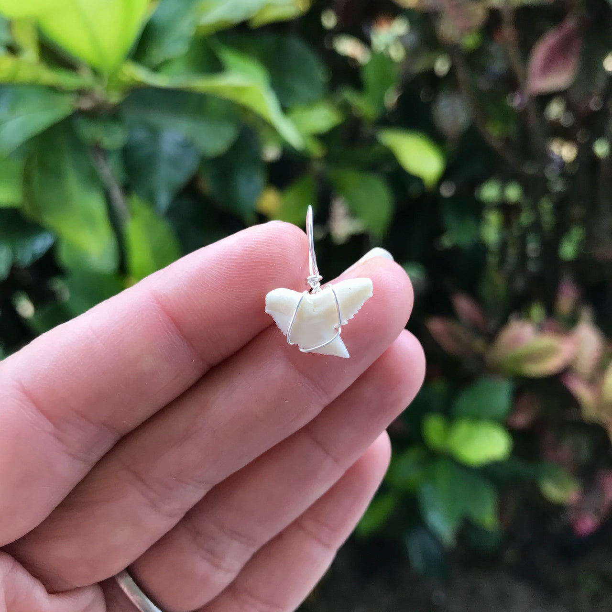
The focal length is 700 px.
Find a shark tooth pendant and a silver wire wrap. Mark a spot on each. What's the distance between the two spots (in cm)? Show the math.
Shark tooth pendant: at (317, 308), depth ≈ 11.3 cm
Silver wire wrap: at (314, 288), depth ≈ 11.8 cm
Difference in the image plane ≈ 0.3 cm
Depth difference = 11.8 - 11.3 = 0.5 cm
Total distance = √(difference in the image plane² + depth difference²) = √(0.3² + 0.5²) = 0.6 cm
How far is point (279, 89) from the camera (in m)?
0.156
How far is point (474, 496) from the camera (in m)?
0.168
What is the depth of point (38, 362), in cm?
11.2
